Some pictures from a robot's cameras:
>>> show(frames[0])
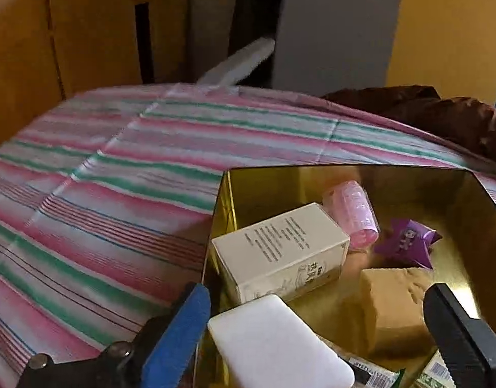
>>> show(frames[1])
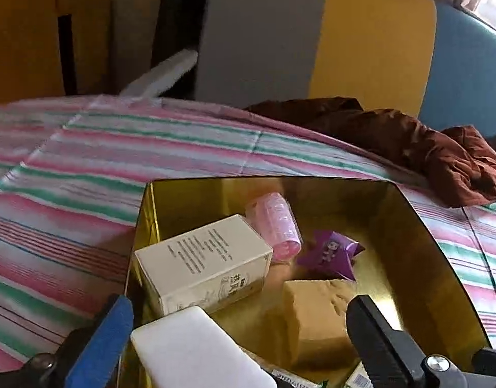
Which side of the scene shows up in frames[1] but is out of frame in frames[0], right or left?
Right

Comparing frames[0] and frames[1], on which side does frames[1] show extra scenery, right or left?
Right

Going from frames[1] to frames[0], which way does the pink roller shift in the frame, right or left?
Right

